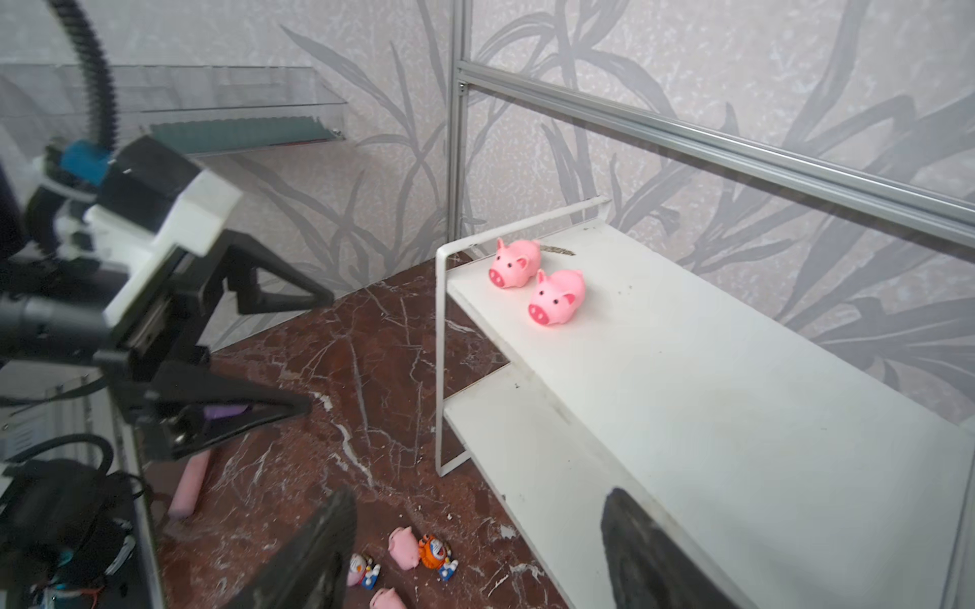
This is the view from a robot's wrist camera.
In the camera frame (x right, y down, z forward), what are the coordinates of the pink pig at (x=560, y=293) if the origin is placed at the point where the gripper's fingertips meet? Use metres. [0.059, -0.059, 0.138]
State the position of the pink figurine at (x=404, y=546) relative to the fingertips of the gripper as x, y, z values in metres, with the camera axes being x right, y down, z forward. [-0.083, 0.219, 0.316]
